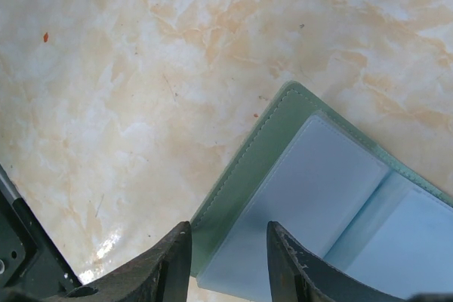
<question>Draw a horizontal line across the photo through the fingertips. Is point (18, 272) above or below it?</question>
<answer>Point (18, 272) appears below the fingertips in the photo.</answer>
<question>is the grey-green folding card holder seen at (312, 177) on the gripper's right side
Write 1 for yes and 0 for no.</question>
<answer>1</answer>
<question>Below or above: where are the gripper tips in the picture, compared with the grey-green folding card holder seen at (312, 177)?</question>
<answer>The gripper tips appear below the grey-green folding card holder seen at (312, 177) in the picture.</answer>
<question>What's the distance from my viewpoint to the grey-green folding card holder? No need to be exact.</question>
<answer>The camera is 6 in from the grey-green folding card holder.</answer>
